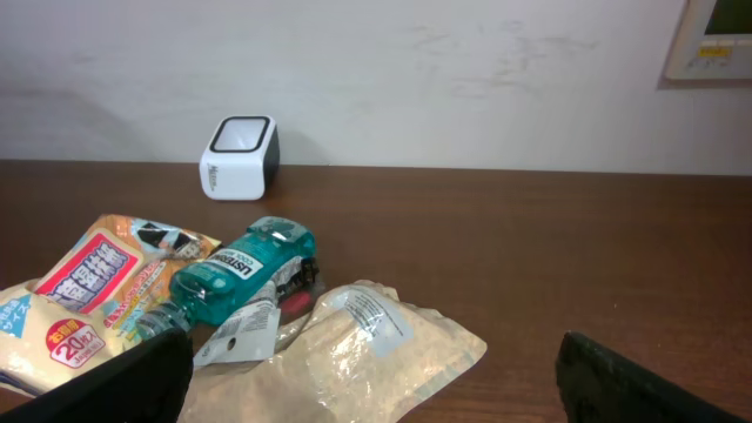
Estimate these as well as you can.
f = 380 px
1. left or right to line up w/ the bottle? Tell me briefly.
Left for the bottle.
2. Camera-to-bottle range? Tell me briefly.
About 323 mm.
